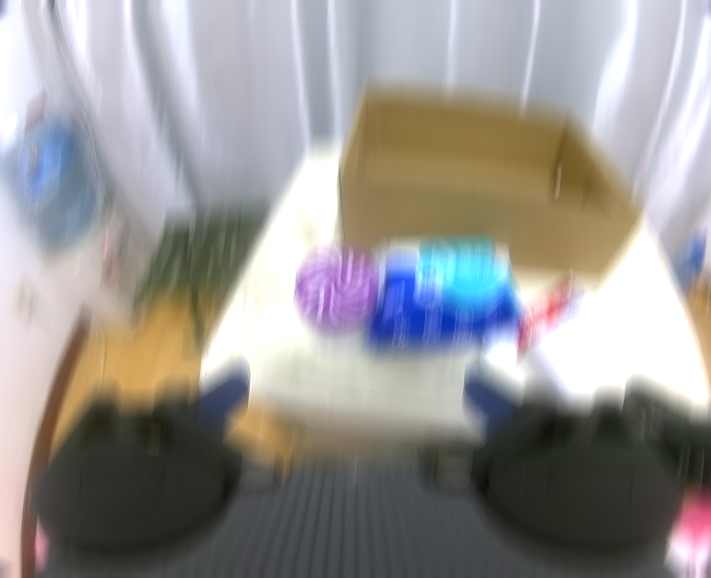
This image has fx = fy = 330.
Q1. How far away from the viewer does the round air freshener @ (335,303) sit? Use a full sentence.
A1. The image puts the round air freshener @ (335,303) at a depth of 23.6 centimetres.

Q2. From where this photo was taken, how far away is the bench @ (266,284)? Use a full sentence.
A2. Looking through the camera, the bench @ (266,284) is about 30.7 centimetres away.

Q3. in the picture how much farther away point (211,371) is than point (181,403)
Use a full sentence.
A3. The depth gap between point (181,403) and the farther point (211,371) is 17.0 centimetres.

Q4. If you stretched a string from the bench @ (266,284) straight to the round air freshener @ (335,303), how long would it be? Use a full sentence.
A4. The Euclidean distance from the bench @ (266,284) to the round air freshener @ (335,303) measures 10.1 centimetres.

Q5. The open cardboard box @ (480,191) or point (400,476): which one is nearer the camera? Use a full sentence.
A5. Between point (400,476) and the open cardboard box @ (480,191), the nearer to the camera turns out to be point (400,476).

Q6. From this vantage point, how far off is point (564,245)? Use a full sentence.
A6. Judging by eye, point (564,245) is 25.7 centimetres from the camera.

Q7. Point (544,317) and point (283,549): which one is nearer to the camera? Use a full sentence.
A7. For point (544,317) versus point (283,549), closer to the camera is point (283,549).

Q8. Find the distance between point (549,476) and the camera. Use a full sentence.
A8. The distance between the camera and point (549,476) comes out to 5.2 centimetres.

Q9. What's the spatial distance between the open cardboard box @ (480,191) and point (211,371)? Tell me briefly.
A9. Straight-line distance, the open cardboard box @ (480,191) to point (211,371): 26.5 centimetres.

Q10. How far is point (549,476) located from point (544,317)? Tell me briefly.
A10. The distance separating point (549,476) and point (544,317) is roughly 24.5 centimetres.

